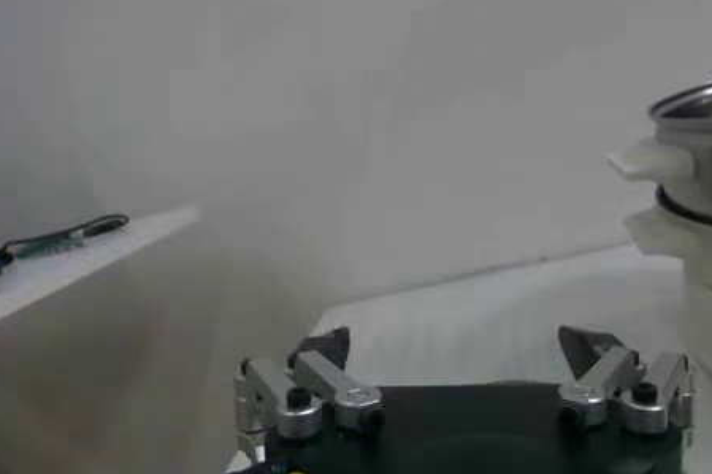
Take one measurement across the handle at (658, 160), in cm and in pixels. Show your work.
True size ≈ 6.5 cm
Endpoints: (608, 160), (693, 160)
Size in the image = 693 − 608 = 85 px
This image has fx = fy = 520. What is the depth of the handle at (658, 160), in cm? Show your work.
Distance from the camera = focal length × true size / size in the image = 520 × 6.5 / 85 = 39.8 cm
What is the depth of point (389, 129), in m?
0.739
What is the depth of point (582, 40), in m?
0.685
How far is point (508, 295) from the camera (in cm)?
67.9
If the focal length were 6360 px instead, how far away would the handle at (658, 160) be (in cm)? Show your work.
Distance from the camera = focal length × true size / size in the image = 6360 × 6.5 / 85 = 486.4 cm
